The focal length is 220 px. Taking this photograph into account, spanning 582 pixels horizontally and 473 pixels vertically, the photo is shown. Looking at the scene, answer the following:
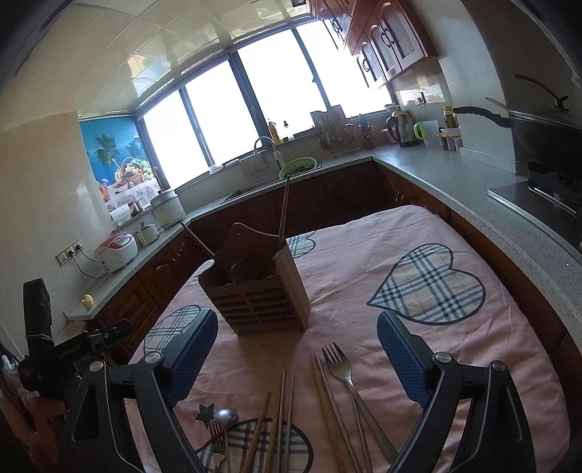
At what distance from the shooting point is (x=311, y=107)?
5.458 ft

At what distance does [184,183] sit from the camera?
2.07 m

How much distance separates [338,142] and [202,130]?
133.3 cm

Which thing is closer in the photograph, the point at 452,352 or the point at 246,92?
the point at 452,352

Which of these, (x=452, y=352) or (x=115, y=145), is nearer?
(x=452, y=352)

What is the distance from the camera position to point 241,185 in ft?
6.26

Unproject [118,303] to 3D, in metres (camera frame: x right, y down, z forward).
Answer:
(-0.877, 0.268, 0.830)

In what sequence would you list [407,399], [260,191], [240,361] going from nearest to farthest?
[407,399], [240,361], [260,191]

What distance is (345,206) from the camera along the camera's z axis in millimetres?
1382

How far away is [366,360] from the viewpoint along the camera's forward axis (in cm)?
24.6

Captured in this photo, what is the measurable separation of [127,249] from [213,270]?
1.14 m

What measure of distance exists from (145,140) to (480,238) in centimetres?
279.0

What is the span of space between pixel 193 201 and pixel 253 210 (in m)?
0.96

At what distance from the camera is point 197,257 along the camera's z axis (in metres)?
1.56

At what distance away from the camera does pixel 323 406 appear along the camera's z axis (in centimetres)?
20.9

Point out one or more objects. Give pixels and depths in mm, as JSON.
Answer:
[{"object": "cloth-covered worktop", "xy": [473, 349], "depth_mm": 178}]

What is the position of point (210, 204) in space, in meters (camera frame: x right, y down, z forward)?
(-0.726, -0.386, 1.806)

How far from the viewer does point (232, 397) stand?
0.836 feet
